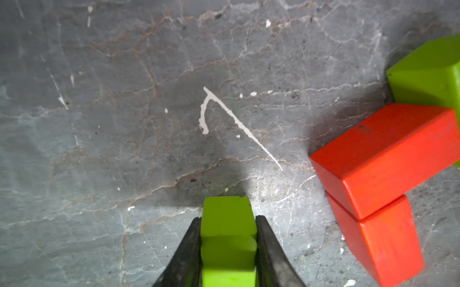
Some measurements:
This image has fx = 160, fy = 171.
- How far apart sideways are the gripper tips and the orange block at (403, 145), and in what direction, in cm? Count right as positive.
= +8.2
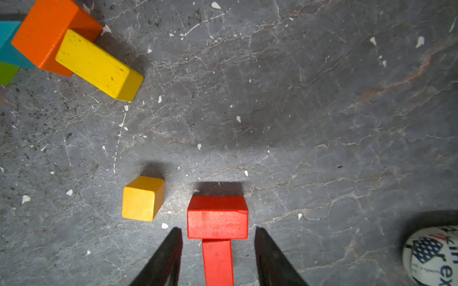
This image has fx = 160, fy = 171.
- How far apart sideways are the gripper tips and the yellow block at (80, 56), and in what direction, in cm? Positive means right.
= -12.1
